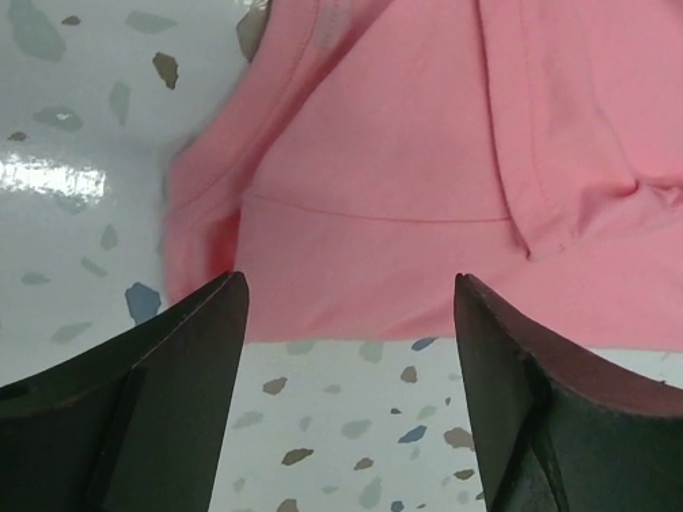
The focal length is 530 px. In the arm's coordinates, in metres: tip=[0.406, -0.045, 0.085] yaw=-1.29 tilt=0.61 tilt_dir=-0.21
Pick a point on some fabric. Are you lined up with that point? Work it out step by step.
Fabric: pixel (524, 79)
Spot straight below the gripper: (299, 204)
Offset right in the image ~ 0.098 m
Offset up in the image ~ 0.047 m
Image right, in the arm's axes = (cos(yaw), sin(yaw)) = (cos(-1.29), sin(-1.29)) = (0.277, -0.961)
Image up, in the arm's axes = (-sin(yaw), cos(yaw)) = (0.961, 0.277)
Move = offset right * image right + offset up * image up = 0.098 * (0.277, -0.961) + 0.047 * (0.961, 0.277) = (0.072, -0.081) m
Goal = tip + move = (0.406, -0.045) + (0.072, -0.081) = (0.478, -0.126) m
Length of the move = sqrt(0.072**2 + (-0.081)**2) = 0.108 m
Lined up (within 0.02 m)? 0.108 >= 0.02, so no
